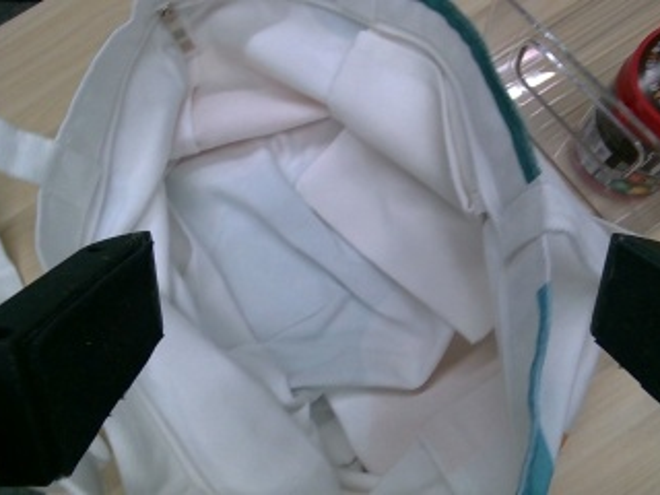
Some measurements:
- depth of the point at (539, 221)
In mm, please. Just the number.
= 166
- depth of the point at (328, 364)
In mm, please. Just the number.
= 235
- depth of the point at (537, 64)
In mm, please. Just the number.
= 297
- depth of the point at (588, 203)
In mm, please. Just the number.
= 268
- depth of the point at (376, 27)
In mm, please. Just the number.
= 256
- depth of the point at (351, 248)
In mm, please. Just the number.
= 276
